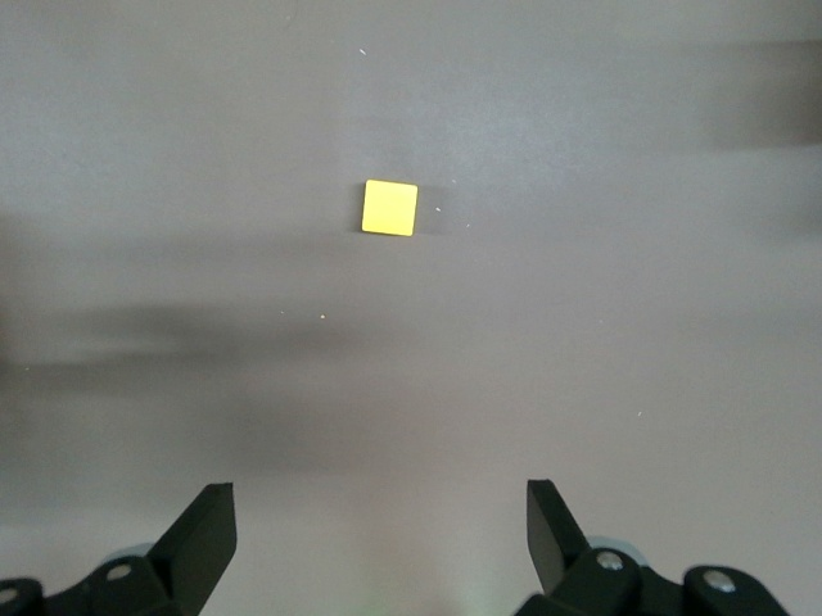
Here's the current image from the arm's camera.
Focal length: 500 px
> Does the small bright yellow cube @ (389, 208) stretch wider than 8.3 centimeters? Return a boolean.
false
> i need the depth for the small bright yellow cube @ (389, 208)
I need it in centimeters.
It's 47.8 centimeters away.
